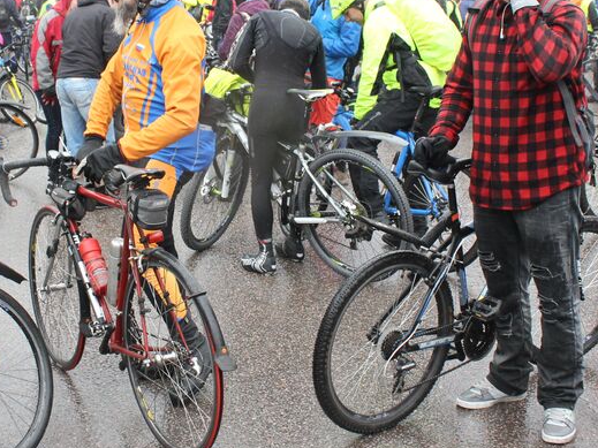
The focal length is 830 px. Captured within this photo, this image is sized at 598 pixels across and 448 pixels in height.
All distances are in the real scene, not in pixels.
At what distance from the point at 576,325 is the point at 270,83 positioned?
8.81 feet

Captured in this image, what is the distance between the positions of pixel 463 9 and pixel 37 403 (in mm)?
13178

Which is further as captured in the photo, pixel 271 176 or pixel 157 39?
pixel 271 176

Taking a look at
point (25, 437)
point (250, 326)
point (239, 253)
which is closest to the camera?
point (25, 437)

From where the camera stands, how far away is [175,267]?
10.6 ft

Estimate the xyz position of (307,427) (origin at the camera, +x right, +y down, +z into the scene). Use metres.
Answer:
(0.03, 0.89, 3.66)

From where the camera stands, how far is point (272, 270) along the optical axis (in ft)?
18.5

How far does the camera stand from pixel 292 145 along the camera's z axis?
5585mm

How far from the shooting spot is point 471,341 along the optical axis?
3.75 metres

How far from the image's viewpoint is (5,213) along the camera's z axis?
23.4 ft

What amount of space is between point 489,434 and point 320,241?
2344 mm

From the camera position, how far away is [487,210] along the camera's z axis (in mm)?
3525

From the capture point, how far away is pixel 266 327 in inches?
188

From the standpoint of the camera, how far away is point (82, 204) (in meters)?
3.62

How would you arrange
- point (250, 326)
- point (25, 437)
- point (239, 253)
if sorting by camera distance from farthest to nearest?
point (239, 253)
point (250, 326)
point (25, 437)

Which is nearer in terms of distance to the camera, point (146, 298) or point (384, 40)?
point (146, 298)

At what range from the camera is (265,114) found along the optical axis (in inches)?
215

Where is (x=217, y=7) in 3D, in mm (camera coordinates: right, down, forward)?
(-1536, -4074, 15403)

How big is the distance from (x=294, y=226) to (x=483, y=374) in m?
1.98

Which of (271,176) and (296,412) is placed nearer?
(296,412)

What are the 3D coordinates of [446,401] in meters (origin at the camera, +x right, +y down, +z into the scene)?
(0.68, 0.82, 3.92)

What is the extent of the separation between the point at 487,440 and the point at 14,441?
1974mm

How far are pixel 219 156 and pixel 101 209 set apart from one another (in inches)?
58.7
